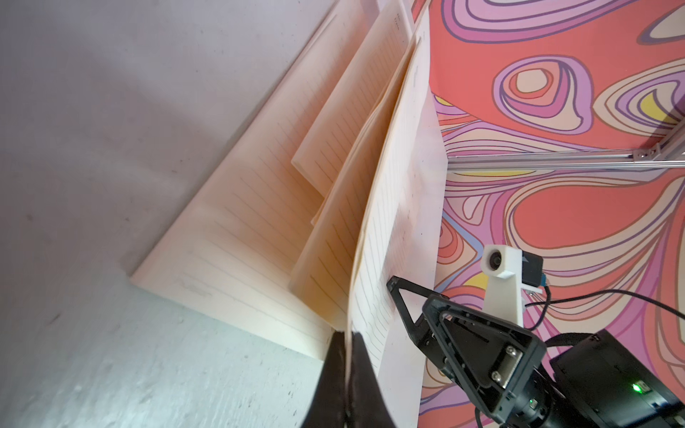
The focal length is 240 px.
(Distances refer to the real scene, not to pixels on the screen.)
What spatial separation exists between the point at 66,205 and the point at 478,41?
1.812ft

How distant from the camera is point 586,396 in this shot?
8.41 inches

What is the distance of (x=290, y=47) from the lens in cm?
15.8

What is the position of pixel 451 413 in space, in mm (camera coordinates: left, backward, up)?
(-262, -583, -464)

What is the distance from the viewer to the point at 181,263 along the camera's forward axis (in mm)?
107

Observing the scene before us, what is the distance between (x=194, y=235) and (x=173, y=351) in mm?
50

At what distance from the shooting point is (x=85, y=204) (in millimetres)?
83

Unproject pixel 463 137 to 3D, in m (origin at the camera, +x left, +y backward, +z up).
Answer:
(-0.331, -0.662, 0.190)

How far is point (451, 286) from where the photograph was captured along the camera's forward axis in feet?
2.202

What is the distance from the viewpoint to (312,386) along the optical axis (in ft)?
0.661

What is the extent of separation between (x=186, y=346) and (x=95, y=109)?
0.100 metres

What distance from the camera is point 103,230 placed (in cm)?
8.7

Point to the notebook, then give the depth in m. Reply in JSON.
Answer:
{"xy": [240, 237], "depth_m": 0.133}

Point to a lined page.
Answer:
(385, 207)

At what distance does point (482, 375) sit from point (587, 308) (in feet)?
1.818

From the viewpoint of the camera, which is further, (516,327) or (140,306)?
(516,327)

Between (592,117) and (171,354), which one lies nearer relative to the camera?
(171,354)

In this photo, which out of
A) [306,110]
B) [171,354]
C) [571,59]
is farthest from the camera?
[571,59]

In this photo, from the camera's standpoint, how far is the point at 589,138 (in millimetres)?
569
